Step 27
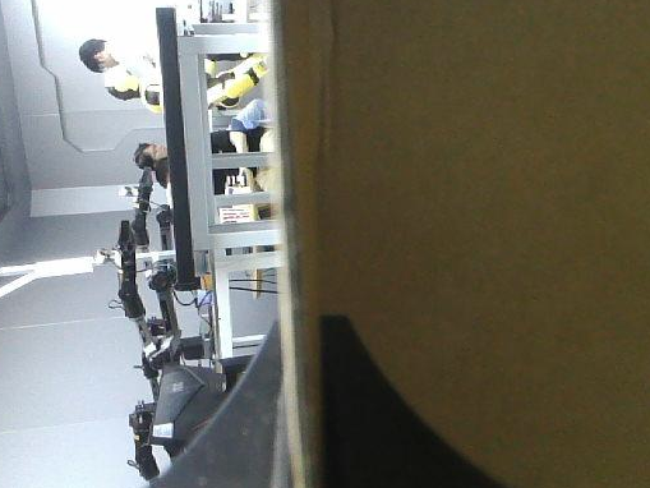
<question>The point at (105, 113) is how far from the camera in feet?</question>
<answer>15.2 feet.</answer>
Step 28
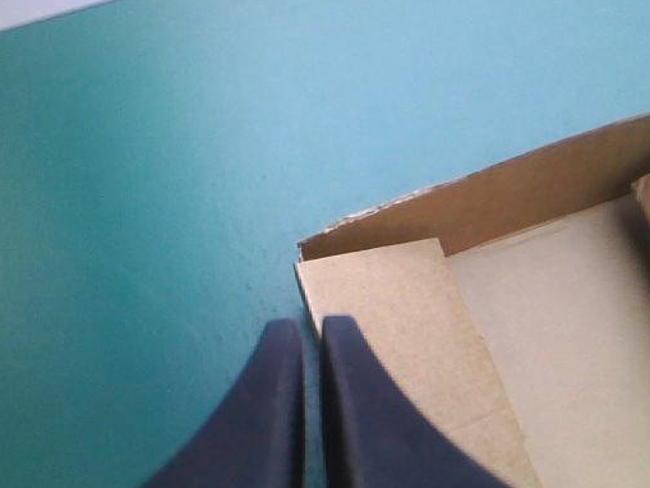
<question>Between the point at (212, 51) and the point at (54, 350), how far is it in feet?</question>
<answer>0.8 feet.</answer>
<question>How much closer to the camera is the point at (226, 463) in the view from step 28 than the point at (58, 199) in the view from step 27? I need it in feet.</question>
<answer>15.8 feet.</answer>
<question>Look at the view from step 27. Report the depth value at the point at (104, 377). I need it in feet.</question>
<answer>11.7 feet.</answer>
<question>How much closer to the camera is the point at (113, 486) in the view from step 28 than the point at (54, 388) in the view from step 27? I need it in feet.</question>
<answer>10.2 feet.</answer>
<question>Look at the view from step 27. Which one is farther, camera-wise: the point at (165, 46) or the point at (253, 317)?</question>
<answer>The point at (253, 317).</answer>
